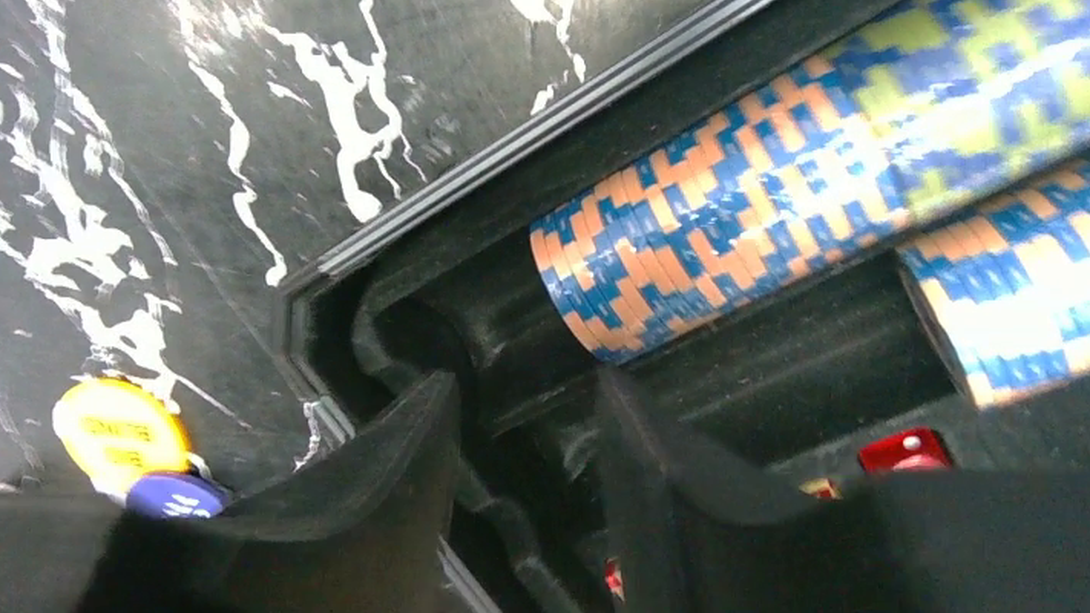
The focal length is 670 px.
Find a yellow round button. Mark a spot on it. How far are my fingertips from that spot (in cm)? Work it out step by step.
Where the fingertips would meet: pixel (500, 373), depth ≈ 14.9 cm
Yellow round button: pixel (121, 434), depth ≈ 23.6 cm
Forward = object depth - fingertip depth = 23.6 - 14.9 = 8.7 cm
Right of the fingertips ≈ -14.0 cm
Down from the fingertips ≈ 3.2 cm
Straight-line distance = √(forward² + right² + down²) = √(8.7² + (-14.0)² + 3.2²) = 16.8 cm
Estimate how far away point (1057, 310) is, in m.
0.120
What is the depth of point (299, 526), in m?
0.061
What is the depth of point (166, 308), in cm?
21.5
